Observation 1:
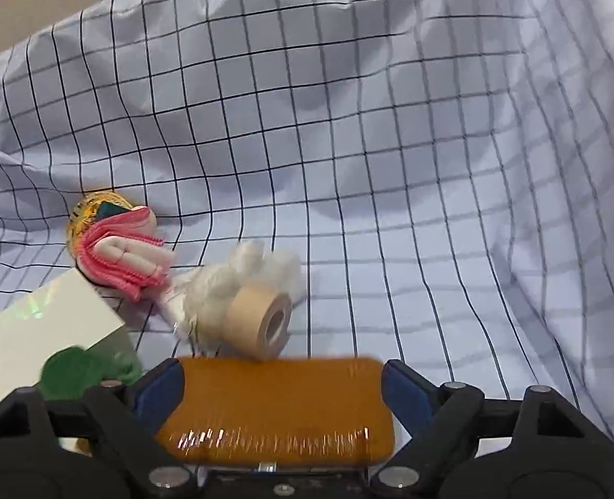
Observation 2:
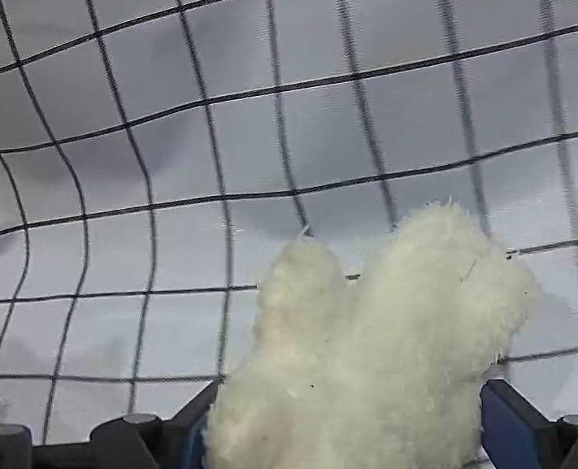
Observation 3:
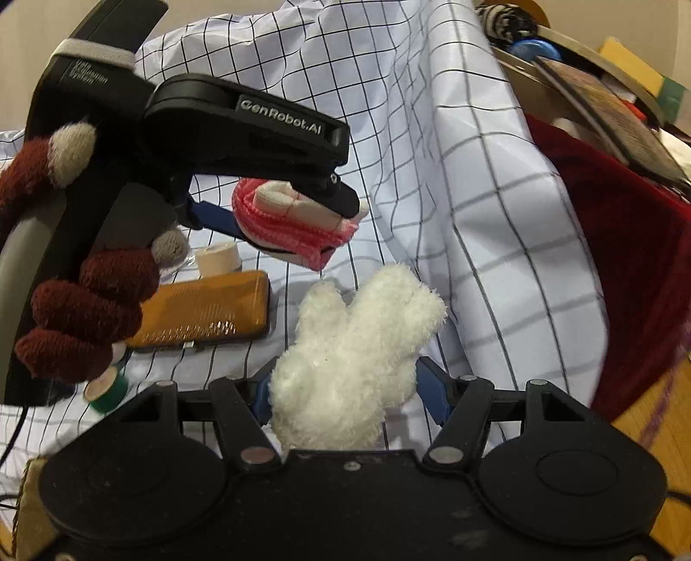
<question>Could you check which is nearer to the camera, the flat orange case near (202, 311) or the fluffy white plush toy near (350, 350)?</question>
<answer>The fluffy white plush toy</answer>
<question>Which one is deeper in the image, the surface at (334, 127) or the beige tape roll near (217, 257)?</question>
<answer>The beige tape roll near (217, 257)</answer>
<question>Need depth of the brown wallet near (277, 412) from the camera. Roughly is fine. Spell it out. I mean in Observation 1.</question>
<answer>Two hundred twenty-two millimetres</answer>
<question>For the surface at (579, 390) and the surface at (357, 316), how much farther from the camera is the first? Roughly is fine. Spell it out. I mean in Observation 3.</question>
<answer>Thirty-five millimetres</answer>
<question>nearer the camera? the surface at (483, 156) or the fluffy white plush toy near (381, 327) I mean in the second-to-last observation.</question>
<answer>The fluffy white plush toy near (381, 327)</answer>
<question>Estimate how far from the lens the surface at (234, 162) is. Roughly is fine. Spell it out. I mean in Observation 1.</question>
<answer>Three hundred ninety millimetres</answer>
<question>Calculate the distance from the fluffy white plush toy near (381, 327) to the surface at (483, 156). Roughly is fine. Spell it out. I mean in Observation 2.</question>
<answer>One hundred three millimetres</answer>
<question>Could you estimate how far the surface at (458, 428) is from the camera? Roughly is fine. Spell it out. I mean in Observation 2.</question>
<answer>One hundred seventeen millimetres</answer>
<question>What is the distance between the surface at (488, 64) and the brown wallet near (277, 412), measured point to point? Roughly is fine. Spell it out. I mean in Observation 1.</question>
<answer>Three hundred fifty-nine millimetres</answer>
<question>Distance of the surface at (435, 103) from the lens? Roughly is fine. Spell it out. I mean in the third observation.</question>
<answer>Two hundred seven millimetres</answer>
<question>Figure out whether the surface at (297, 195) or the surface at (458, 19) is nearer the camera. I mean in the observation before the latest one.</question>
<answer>The surface at (458, 19)</answer>
